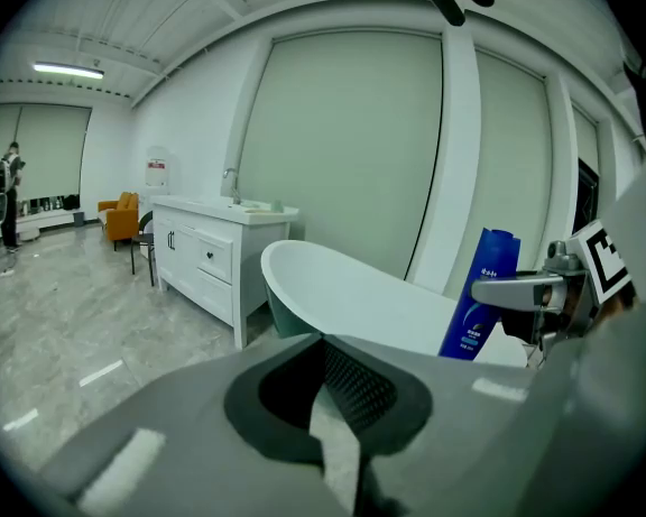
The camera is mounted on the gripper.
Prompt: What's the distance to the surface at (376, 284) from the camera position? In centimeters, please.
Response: I'd say 94.6 centimeters.

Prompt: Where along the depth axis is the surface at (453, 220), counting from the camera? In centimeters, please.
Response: Around 80.7 centimeters.

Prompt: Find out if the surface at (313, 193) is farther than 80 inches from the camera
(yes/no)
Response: No.

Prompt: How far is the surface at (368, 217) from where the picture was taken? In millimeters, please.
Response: Around 1081 millimeters.

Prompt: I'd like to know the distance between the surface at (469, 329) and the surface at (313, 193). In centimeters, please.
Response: Around 116.6 centimeters.

